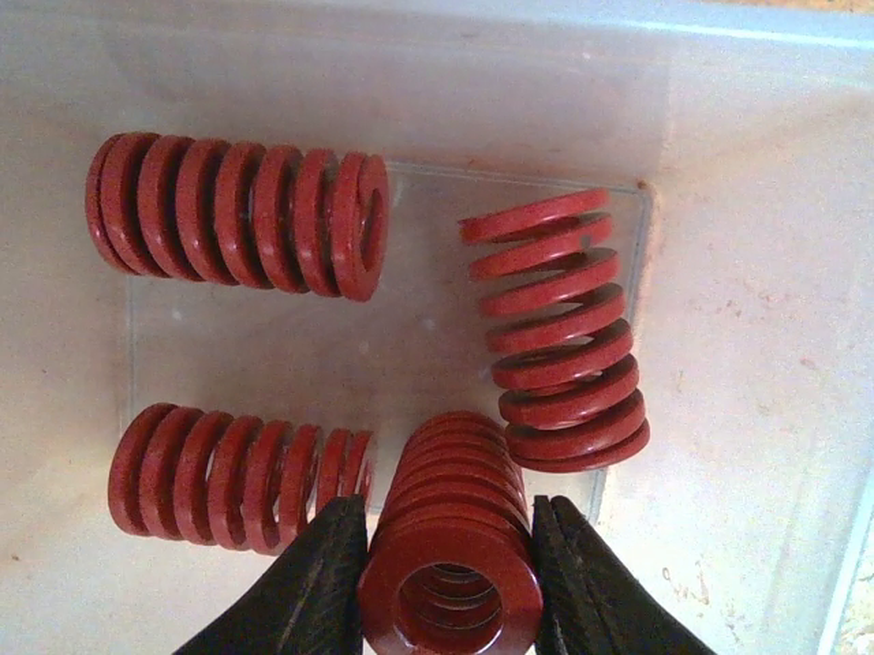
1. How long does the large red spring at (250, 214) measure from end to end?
5.6 centimeters.
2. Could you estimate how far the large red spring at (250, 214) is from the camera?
9.8 centimeters.
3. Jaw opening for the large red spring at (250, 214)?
2.8 centimeters.
